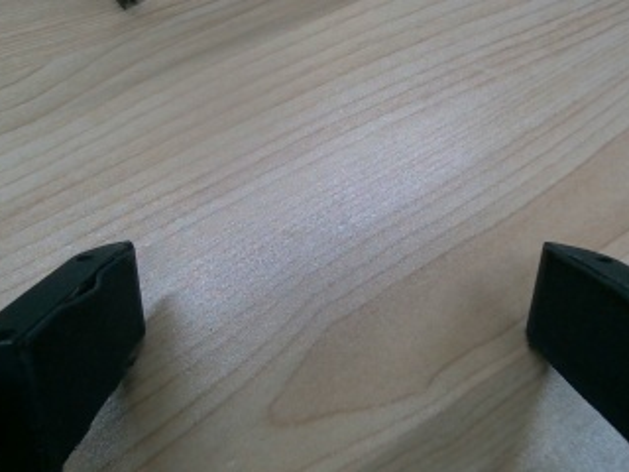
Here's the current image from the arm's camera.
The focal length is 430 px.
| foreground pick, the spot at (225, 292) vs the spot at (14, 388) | spot at (14, 388) |
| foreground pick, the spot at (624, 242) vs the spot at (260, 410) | spot at (260, 410) |
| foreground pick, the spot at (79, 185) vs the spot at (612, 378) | spot at (612, 378) |
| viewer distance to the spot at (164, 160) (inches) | 4.6 |
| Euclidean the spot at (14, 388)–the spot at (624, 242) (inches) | 5.4 |
